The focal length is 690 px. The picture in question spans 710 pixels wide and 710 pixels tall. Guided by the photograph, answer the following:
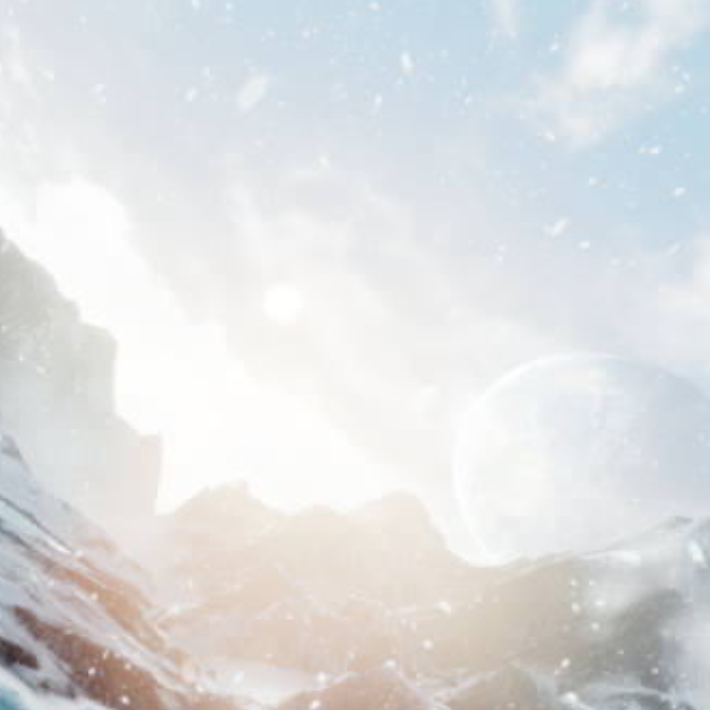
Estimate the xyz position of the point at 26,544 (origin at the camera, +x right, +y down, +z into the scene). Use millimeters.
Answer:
(-14756, 8554, 28952)

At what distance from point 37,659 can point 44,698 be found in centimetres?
169

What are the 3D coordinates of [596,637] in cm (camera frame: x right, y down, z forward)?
(1696, 2046, 5063)

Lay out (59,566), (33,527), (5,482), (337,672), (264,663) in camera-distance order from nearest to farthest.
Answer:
1. (59,566)
2. (264,663)
3. (337,672)
4. (33,527)
5. (5,482)

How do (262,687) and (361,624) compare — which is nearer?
(262,687)

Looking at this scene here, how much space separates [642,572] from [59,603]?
4838 cm

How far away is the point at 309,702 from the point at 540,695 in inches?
510

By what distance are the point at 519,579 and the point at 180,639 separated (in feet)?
97.4

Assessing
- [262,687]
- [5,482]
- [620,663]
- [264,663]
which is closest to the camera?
[262,687]

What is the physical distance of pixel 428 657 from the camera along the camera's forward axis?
47653 millimetres

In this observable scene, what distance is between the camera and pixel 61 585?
2653 cm

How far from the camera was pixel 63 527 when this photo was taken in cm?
5764

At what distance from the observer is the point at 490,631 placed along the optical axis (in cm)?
5085

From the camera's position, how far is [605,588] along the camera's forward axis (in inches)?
2192

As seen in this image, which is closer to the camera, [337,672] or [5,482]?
[337,672]

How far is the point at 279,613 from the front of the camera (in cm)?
4086

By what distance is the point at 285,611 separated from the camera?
135ft

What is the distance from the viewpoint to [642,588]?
55332 millimetres

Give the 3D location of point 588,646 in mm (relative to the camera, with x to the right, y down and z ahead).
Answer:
(16094, 20739, 49721)

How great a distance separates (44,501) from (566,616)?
44569 millimetres

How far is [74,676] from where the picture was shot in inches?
634

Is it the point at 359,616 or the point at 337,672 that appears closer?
the point at 337,672

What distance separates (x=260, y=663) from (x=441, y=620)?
60.3 feet
